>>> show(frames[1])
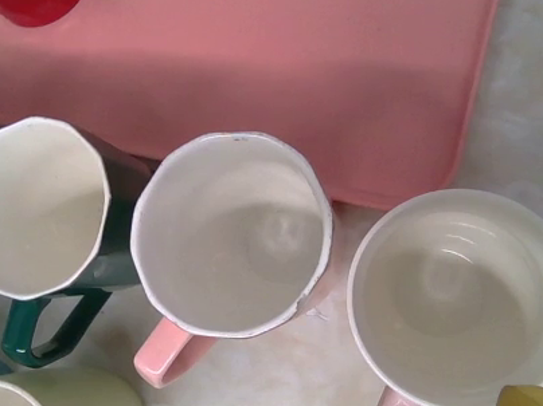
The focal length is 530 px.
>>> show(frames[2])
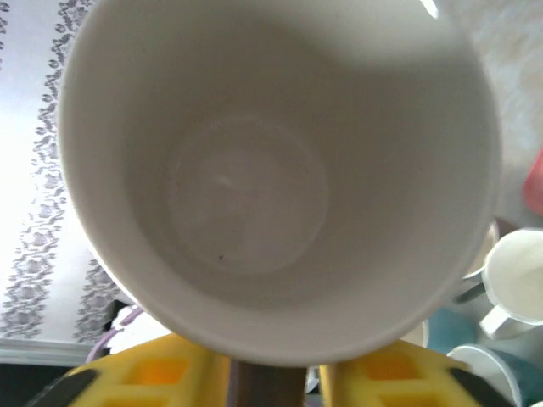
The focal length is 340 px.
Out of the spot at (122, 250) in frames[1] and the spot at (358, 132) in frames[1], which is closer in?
The spot at (122, 250) in frames[1] is closer.
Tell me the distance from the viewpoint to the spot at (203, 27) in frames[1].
Depth: 34.7 centimeters.
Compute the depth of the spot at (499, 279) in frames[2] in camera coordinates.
33.0 centimeters or so.
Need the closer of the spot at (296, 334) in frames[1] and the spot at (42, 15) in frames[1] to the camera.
The spot at (296, 334) in frames[1] is in front.
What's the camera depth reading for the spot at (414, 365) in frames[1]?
About 23.7 centimeters from the camera.
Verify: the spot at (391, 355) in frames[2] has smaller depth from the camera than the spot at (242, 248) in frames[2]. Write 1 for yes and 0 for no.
1
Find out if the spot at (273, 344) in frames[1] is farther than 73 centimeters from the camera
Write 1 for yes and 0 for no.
0
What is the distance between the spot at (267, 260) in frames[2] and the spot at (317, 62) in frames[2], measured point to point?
That's roughly 6.7 centimeters.
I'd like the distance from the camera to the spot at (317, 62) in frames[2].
The depth is 9.9 centimeters.
